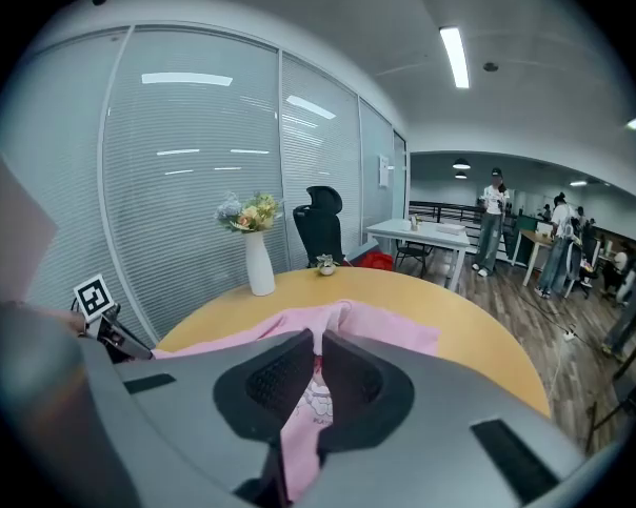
Query: Measure how far the vase located at (x=259, y=263) and point (x=281, y=125) are from each other. Round it.
Result: Approximately 104 centimeters
Query: I'm wondering how far point (x=280, y=361) is from point (x=361, y=257). Round it.
Result: Approximately 102 centimeters
Query: Distance from point (x=422, y=336) to point (x=440, y=139)? Round it.
Result: Approximately 384 centimeters
Query: How far is the vase located at (x=259, y=263) from where the picture was taken? Round it.
Result: Approximately 53 centimeters
Query: What's nearer the camera in this picture, point (x=233, y=137) or point (x=422, y=336)?
Result: Point (x=422, y=336)
